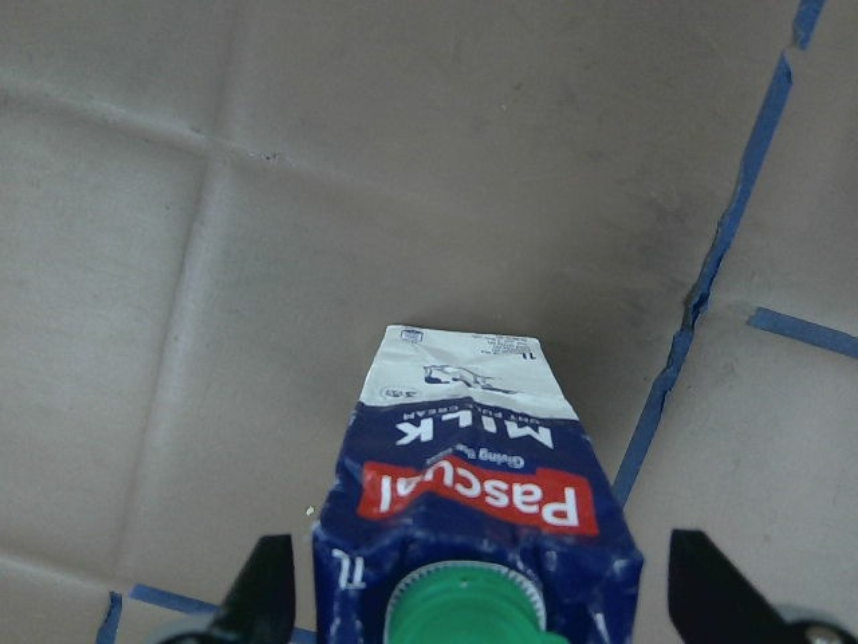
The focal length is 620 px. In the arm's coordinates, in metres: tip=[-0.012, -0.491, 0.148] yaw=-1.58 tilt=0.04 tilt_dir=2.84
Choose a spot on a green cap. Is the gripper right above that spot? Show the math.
Green cap: at (463, 604)
Spot straight below the gripper: (459, 393)
Error right in the image ≈ -0.005 m
Error up in the image ≈ 0.010 m (as if seen from straight overhead; perspective puts the point's pixel below the landing spot)
Image right, in the arm's axes = (cos(yaw), sin(yaw)) = (cos(-1.58), sin(-1.58)) = (-0.009, -1.000)
Image up, in the arm's axes = (-sin(yaw), cos(yaw)) = (1.000, -0.009)
Move = error right × image right + error up × image up = -0.005 × (-0.009, -1.000) + 0.010 × (1.000, -0.009) = (0.010, 0.005) m
Target = tip + move = (-0.012, -0.491) + (0.010, 0.005) = (-0.002, -0.486) m
Distance to move = √(0.010² + 0.005²) = 0.011 m
Lined up (within 0.02 m)? 0.011 < 0.02, so yes
